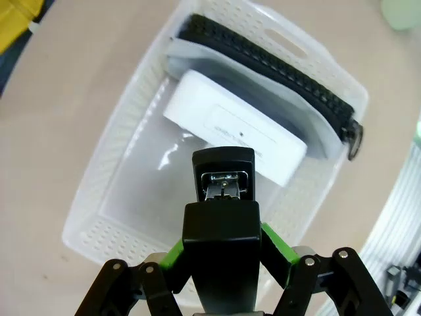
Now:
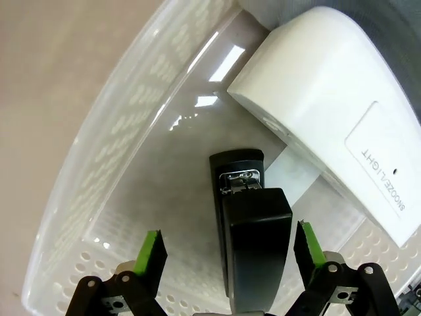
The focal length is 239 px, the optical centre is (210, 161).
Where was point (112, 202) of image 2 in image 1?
[114, 189]
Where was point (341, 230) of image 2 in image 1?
[266, 195]
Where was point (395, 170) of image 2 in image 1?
[241, 134]
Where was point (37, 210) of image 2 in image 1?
[67, 203]
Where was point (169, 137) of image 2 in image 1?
[141, 147]
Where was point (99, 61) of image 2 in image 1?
[100, 111]
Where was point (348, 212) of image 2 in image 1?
[267, 181]
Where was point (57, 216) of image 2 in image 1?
[89, 176]
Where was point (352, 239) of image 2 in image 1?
[278, 200]
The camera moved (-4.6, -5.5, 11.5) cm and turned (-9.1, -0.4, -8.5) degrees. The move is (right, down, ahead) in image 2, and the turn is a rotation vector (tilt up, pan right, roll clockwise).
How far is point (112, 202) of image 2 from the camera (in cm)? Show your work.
Match in image 1: (114, 189)
Lens distortion: too large to triangulate
Depth by eye: about 15.2 cm
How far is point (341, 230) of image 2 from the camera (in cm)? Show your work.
Match in image 1: (266, 195)
Lens distortion: too large to triangulate
Depth by eye: about 18.1 cm
